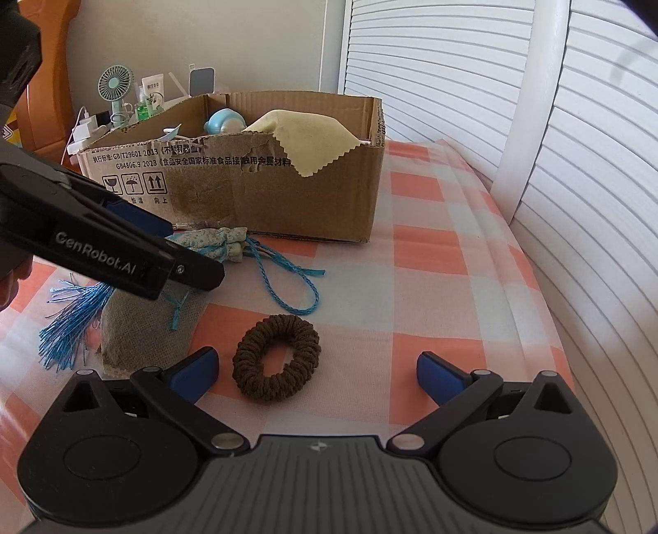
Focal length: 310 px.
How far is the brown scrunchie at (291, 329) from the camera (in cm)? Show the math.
Actual span ~ 3.8 cm
Edges: (241, 340), (311, 376)
Apparent span = sqrt((311 - 241)**2 + (376 - 340)**2) = 79 px
Depth = focal length * actual span / apparent span = 310 * 3.8 / 79 = 14.9 cm
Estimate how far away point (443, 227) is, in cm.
24.8
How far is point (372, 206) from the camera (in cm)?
19.5
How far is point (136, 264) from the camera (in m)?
0.102
